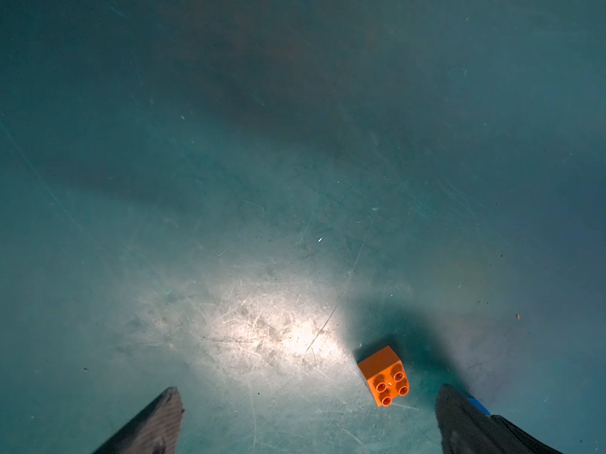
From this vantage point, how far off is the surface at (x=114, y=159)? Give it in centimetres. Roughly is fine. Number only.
14
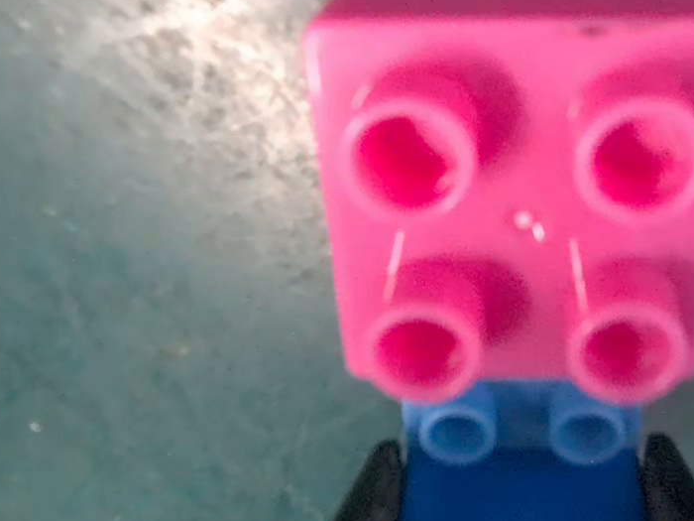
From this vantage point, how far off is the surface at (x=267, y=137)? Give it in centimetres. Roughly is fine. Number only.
10
